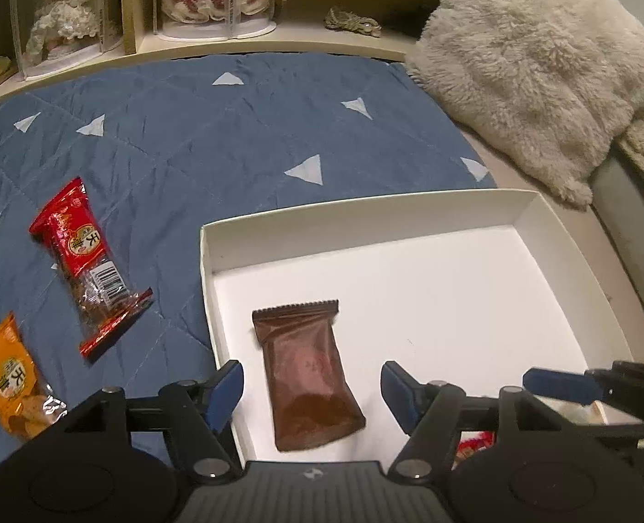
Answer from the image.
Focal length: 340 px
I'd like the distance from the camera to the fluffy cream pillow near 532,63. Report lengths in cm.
32.6 centimetres.
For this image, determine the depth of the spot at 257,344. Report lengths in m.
The spot at 257,344 sits about 0.213 metres away.
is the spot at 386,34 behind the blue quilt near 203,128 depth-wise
yes
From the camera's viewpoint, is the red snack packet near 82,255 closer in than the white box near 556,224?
yes
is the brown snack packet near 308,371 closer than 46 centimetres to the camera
yes
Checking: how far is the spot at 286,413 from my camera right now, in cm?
The spot at 286,413 sits about 18.2 centimetres away.
